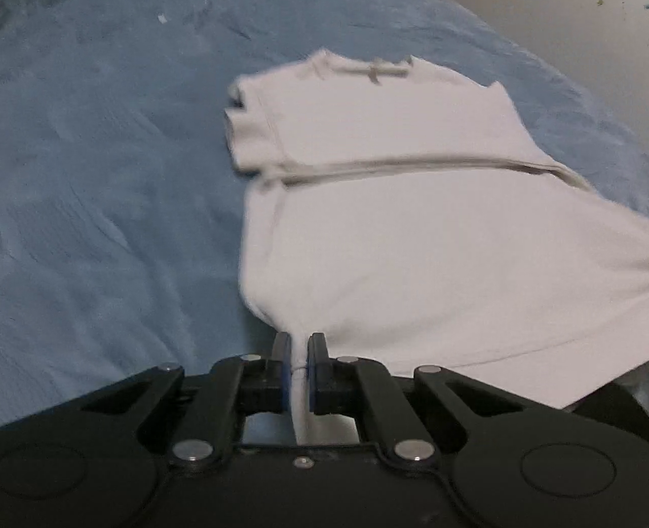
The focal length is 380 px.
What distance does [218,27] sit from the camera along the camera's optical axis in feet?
2.450

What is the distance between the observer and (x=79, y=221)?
1.175 feet

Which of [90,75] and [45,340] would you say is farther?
[90,75]

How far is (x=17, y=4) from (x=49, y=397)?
1.348 metres

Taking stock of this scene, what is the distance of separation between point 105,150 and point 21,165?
14.2 centimetres

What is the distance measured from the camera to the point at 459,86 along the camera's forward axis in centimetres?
61.4

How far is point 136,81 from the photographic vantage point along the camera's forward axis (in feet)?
1.845

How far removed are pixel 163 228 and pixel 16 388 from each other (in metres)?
0.221

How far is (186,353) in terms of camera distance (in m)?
0.291

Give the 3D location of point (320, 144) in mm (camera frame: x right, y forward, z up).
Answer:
(-3, 477, 154)

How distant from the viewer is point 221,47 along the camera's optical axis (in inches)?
26.62

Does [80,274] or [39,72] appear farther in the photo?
[39,72]

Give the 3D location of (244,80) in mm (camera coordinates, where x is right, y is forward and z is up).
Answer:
(-121, 539, 287)

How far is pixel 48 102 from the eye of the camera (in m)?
0.510

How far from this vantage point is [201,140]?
472mm

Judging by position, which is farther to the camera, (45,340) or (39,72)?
(39,72)

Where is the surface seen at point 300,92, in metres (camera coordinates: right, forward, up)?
(-0.034, 0.552, 0.266)

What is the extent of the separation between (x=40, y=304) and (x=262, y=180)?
27.3cm

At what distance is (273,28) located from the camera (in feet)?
2.499

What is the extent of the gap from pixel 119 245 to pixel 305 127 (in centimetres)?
28.8

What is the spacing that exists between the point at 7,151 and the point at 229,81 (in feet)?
1.290
